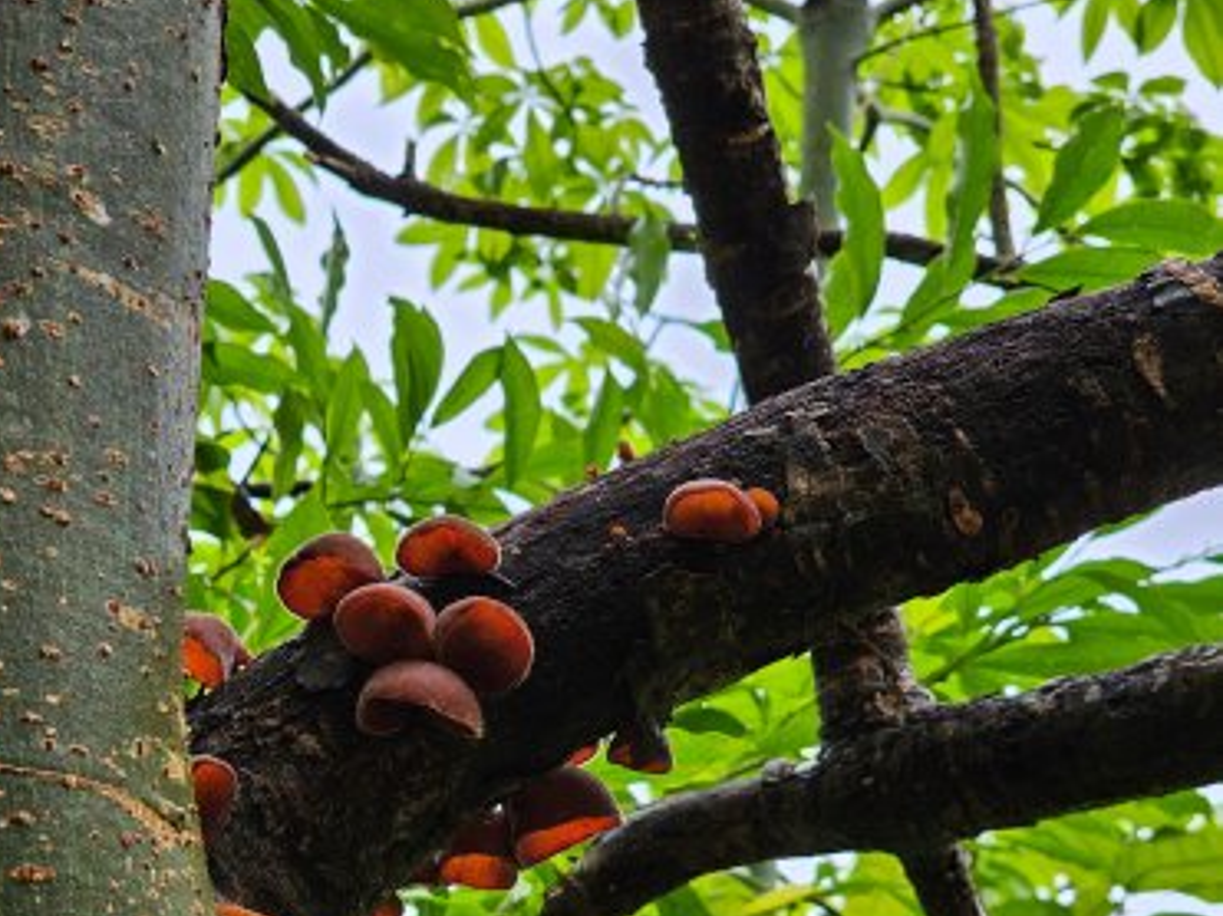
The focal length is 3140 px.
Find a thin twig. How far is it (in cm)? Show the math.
Location: (522, 215)
Endpoints: (252, 97), (990, 268)
Size in the image = √((990 - 252)² + (268 - 97)²) = 758 px
Real size ≈ 50.5 cm
Distance from the camera = focal length · real size / size in the image = 3140 · 50.5 / 758 = 209.2 cm
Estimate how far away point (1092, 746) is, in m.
1.301
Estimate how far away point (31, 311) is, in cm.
105.7
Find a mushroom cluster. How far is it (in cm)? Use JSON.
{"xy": [393, 696], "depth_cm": 116.3}
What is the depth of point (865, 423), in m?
1.244
